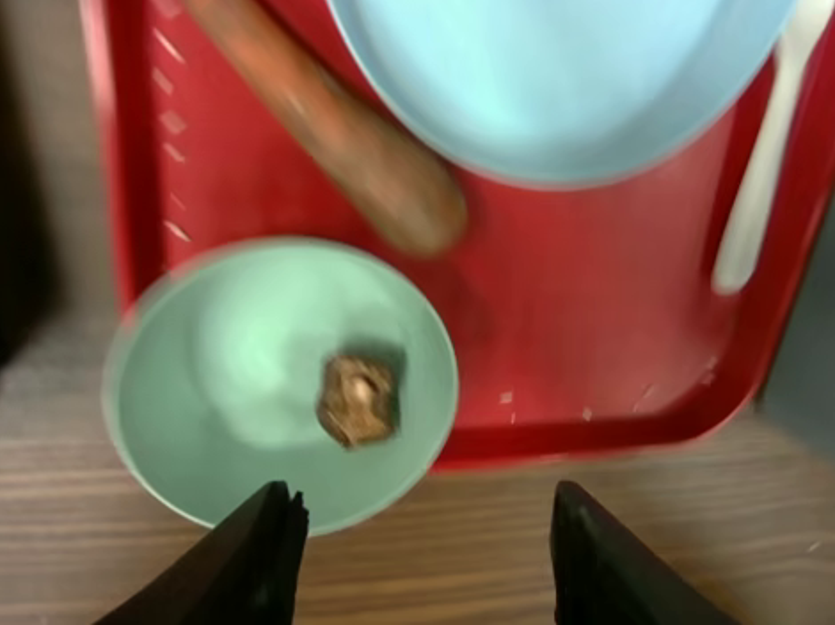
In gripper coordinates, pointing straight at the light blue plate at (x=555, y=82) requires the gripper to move up.
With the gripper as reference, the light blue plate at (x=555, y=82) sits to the right.
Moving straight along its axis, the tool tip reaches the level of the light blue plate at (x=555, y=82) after 0.170 m.
